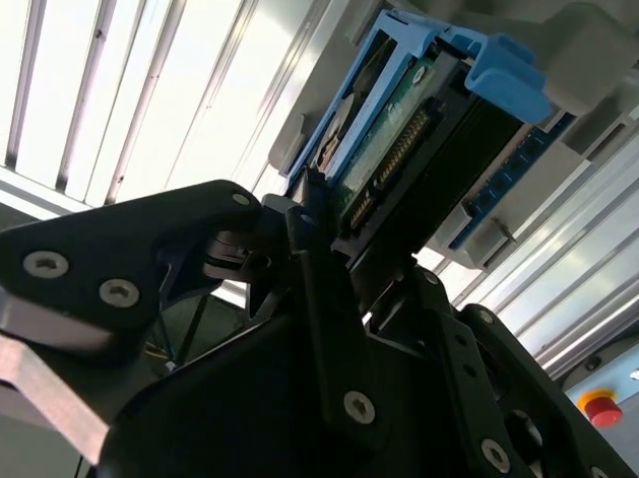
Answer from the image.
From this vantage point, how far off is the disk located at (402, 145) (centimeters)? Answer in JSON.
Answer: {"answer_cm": 11.2}
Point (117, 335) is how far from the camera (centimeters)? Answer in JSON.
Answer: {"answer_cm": 6.3}
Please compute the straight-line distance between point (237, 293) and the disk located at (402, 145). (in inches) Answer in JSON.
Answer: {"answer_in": 11.7}
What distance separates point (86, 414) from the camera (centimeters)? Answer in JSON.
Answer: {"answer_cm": 6.0}
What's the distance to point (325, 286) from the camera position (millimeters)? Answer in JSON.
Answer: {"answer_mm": 89}
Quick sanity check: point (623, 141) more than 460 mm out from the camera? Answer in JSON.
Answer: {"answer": false}
